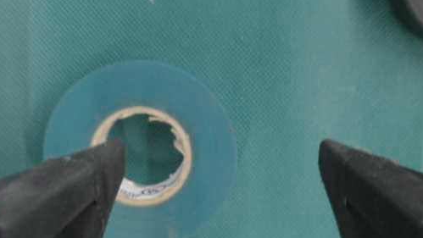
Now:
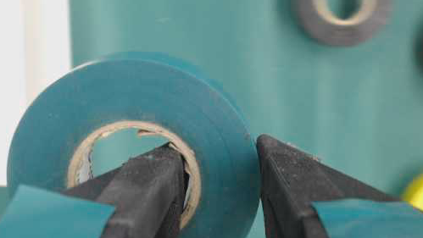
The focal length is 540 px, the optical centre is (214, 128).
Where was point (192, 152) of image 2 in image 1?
moved
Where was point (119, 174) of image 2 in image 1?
on the gripper
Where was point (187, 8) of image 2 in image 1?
out of view
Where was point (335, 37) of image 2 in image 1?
out of view
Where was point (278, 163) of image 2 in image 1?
on the gripper
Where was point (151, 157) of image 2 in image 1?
on the gripper
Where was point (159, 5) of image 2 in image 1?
out of view
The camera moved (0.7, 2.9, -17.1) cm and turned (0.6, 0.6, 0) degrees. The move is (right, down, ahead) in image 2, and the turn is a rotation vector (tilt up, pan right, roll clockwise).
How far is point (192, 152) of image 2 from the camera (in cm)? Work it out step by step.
Same point in image 1: it moved, so can't triangulate
Depth by eye ≈ 14.8 cm
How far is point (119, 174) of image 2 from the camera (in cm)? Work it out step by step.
Same point in image 1: it moves with the camera, so can't triangulate
Depth by eye ≈ 12.2 cm
